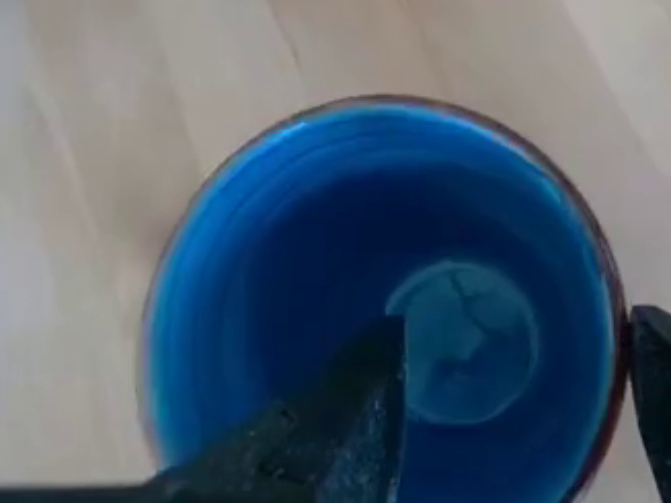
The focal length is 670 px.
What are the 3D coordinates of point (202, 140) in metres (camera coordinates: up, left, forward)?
(0.041, 0.047, 0.254)

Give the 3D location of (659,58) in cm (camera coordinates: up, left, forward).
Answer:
(6.3, -10.5, 20.2)

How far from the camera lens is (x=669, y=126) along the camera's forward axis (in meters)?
0.198

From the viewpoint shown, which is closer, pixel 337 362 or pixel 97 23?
pixel 337 362

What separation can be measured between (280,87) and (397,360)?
172mm

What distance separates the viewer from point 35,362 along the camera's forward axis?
26.2 cm

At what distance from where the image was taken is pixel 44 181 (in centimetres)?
27.4

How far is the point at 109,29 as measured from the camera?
0.276 metres

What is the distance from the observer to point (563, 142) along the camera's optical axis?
20.9cm

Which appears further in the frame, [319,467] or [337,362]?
[337,362]

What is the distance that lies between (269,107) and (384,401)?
0.176m

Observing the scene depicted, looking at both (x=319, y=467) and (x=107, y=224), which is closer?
(x=319, y=467)

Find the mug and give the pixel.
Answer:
(380, 306)

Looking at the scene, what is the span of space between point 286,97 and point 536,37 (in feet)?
0.299

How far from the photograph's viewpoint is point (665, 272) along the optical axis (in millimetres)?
192

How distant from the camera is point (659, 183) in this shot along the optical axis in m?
0.196

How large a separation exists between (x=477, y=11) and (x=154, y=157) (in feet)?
0.423

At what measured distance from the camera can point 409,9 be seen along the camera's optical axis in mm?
235
